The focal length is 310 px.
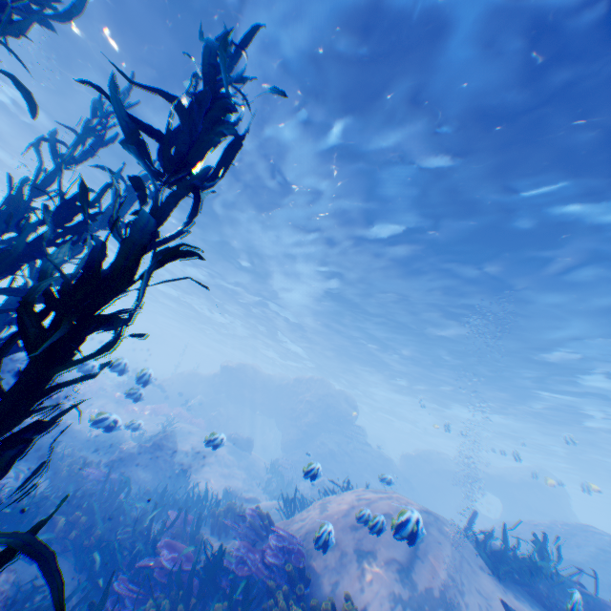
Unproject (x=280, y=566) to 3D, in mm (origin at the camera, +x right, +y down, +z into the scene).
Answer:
(-548, 5652, 6613)

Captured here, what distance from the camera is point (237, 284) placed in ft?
79.1

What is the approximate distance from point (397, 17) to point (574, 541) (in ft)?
75.5

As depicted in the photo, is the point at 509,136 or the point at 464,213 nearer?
the point at 509,136

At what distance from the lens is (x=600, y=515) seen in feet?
188

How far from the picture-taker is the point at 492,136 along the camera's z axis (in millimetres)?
8133

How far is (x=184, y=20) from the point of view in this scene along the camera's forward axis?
8477 millimetres

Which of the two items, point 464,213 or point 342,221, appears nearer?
point 464,213

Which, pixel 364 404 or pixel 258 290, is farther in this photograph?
pixel 364 404

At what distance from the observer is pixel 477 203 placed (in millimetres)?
10047

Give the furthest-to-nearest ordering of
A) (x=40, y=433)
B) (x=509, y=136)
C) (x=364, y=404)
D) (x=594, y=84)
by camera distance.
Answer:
(x=364, y=404), (x=509, y=136), (x=594, y=84), (x=40, y=433)

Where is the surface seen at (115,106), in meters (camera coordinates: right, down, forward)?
(-1.54, -1.61, 2.47)

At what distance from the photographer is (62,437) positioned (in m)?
13.6

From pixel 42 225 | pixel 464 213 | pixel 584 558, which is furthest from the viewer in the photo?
pixel 584 558

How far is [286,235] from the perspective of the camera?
15.7m

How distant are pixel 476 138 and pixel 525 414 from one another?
2598 cm

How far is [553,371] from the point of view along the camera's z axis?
17719mm

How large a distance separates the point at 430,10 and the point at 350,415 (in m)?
26.8

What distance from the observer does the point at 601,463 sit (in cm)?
2944

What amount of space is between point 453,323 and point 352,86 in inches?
521

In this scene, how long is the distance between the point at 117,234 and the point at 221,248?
18.1 m

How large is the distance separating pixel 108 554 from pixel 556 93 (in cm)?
1401

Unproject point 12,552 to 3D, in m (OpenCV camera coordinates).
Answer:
(-1.53, 1.29, 1.59)
